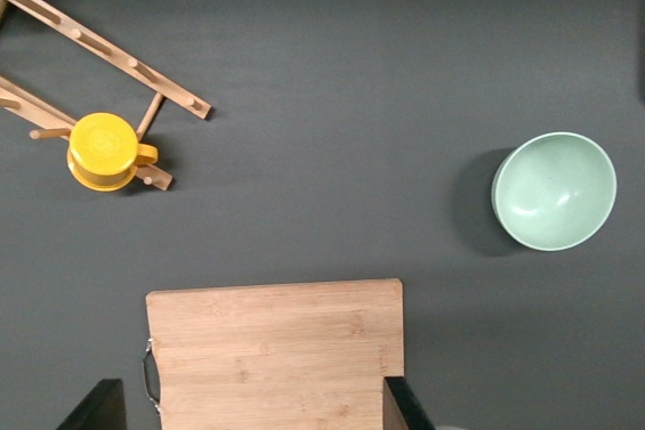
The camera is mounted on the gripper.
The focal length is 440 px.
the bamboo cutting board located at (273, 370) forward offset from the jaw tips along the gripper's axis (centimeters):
41.1
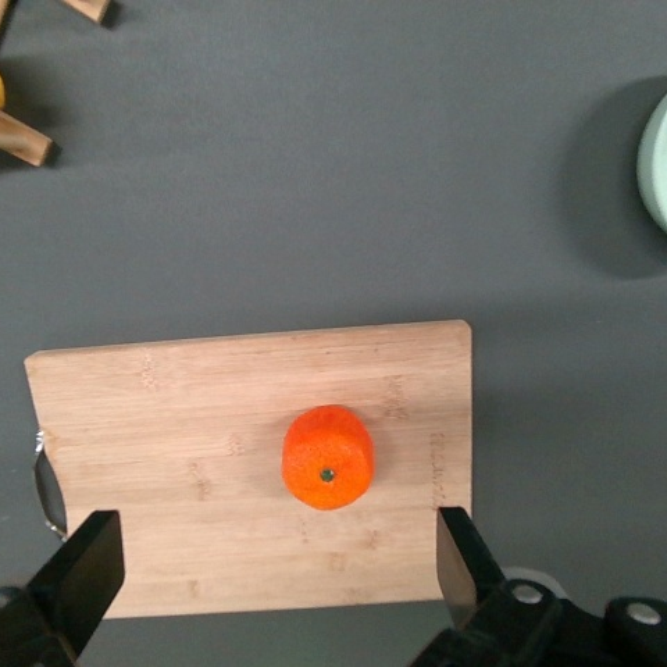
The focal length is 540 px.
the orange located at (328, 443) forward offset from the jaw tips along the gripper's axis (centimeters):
19.2
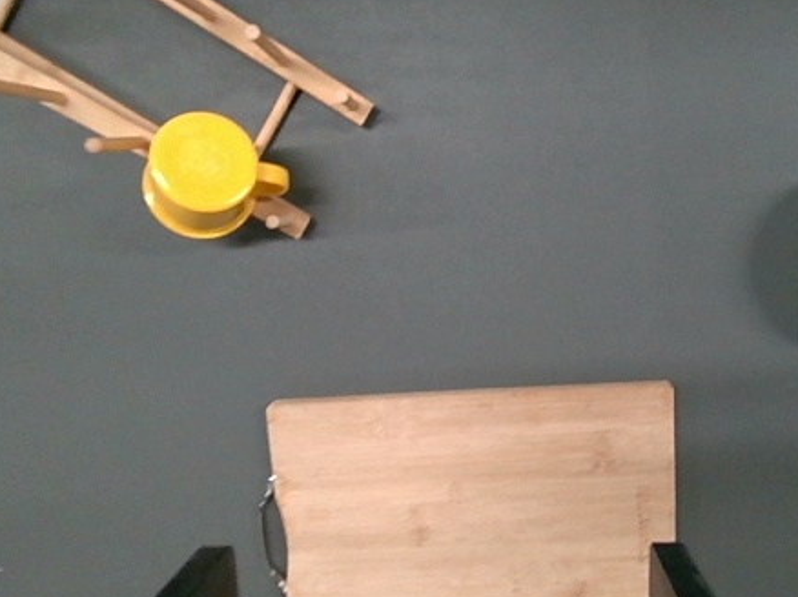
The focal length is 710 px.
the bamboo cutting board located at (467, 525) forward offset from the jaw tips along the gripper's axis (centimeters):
41.4
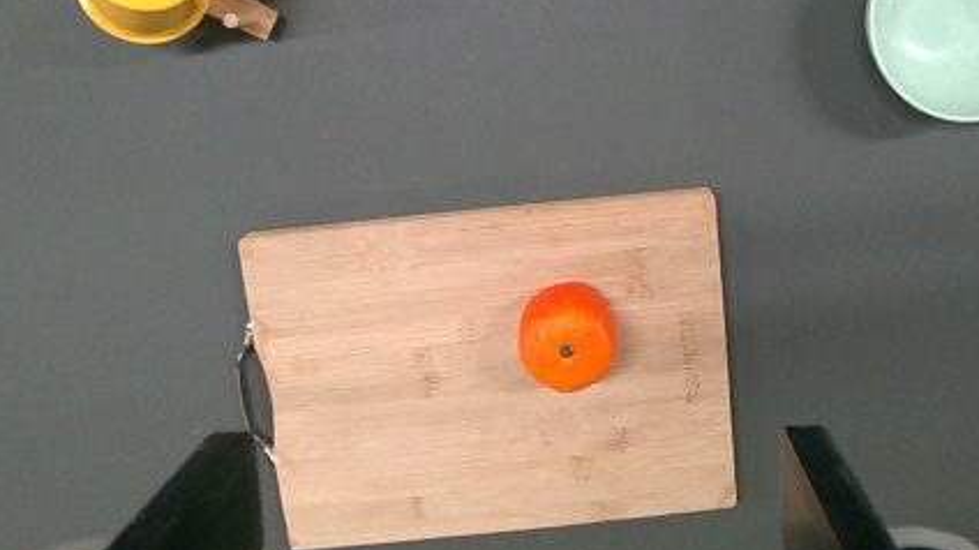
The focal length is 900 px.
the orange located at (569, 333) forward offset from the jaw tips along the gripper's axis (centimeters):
40.1
